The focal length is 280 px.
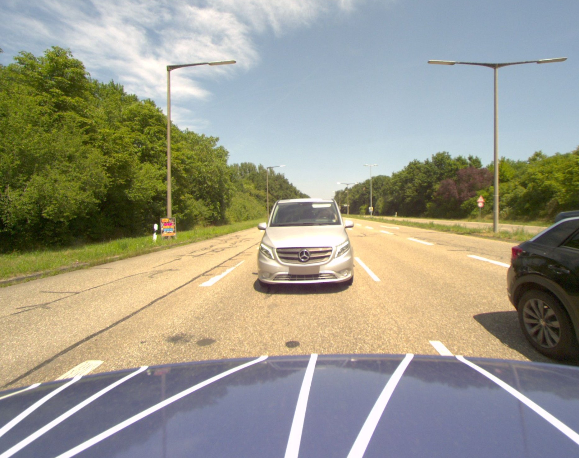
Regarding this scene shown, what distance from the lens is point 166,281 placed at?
289 inches

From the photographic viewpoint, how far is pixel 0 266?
8.61m

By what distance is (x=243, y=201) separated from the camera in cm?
5231

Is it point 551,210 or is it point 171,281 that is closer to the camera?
point 171,281

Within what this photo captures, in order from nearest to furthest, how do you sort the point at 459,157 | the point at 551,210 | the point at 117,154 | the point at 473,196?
1. the point at 117,154
2. the point at 551,210
3. the point at 473,196
4. the point at 459,157

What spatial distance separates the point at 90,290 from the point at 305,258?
512 cm

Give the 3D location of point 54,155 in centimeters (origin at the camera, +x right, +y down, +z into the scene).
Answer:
(-920, -295, 1197)

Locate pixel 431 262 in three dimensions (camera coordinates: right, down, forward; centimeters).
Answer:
(448, 103, 849)

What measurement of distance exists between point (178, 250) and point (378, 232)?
42.8 ft

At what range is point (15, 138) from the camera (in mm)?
10439

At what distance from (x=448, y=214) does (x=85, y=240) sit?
4949 centimetres

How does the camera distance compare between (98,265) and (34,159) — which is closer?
(98,265)

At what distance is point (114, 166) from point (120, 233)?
17.1ft

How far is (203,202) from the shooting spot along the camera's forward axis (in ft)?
99.5

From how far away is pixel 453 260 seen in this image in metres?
8.54

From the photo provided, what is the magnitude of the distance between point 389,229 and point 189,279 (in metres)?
19.0

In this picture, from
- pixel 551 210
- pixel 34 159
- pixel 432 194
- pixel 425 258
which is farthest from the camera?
pixel 432 194

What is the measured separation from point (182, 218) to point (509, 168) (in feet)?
143

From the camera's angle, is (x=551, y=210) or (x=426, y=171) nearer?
(x=551, y=210)

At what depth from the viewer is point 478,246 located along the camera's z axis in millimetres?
11458

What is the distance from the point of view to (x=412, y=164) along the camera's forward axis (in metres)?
62.7

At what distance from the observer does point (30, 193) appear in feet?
34.1

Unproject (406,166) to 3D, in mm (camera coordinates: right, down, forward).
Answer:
(29358, -15548, 67074)
